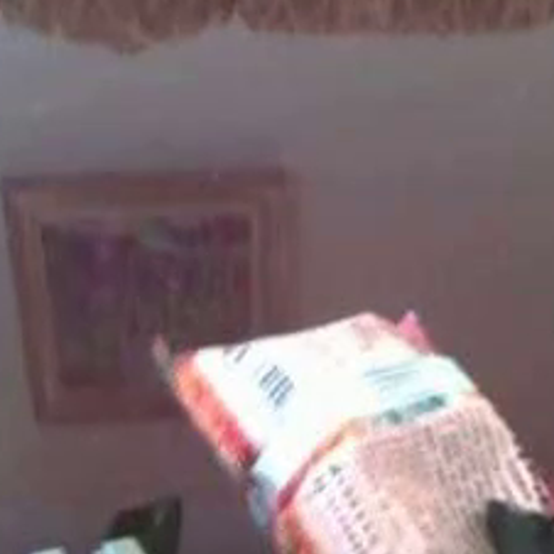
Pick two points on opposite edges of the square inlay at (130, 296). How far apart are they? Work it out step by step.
Real size ≈ 12.2 cm
Opposite edges: (19, 300), (298, 292)
Size in the image = √((298 − 19)² + (300 − 292)²) = 279 px
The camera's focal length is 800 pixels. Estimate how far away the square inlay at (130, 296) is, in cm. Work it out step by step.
Distance from the camera = focal length × real size / size in the image = 800 × 12.2 / 279 = 35.0 cm
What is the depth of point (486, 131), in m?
0.47
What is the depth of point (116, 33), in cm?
55.2
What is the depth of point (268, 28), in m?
0.57
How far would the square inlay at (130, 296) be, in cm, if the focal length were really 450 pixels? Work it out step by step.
Distance from the camera = focal length × real size / size in the image = 450 × 12.2 / 279 = 19.7 cm
